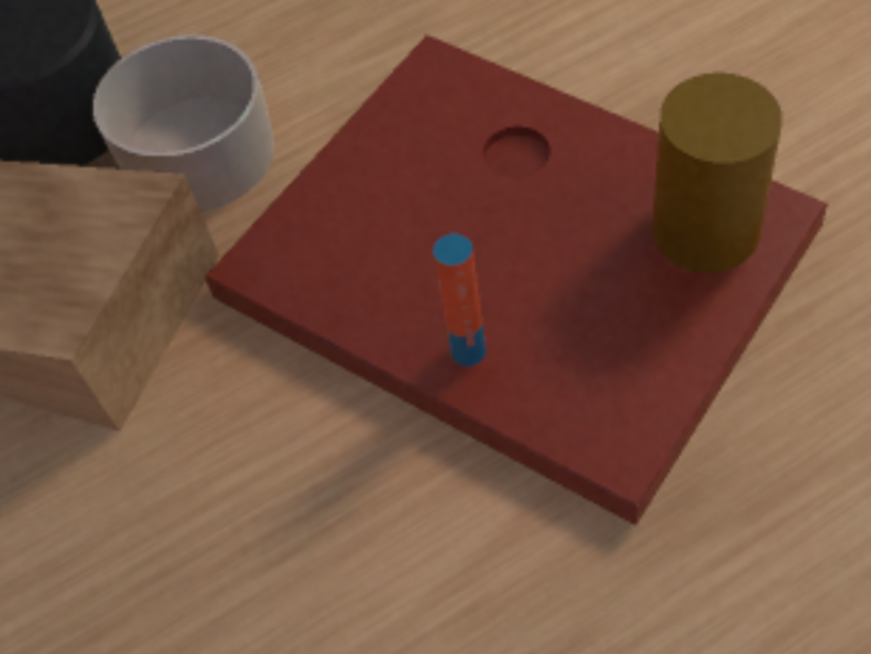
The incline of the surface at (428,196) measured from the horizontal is 0°.
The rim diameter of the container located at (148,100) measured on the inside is 0.036 m.
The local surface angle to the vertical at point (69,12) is 90°.
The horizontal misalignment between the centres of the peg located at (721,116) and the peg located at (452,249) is 0.061 m.
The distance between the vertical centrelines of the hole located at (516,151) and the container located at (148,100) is 0.079 m.
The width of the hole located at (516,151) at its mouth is 0.016 m.
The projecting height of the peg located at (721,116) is 0.036 m.
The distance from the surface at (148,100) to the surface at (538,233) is 0.107 m.
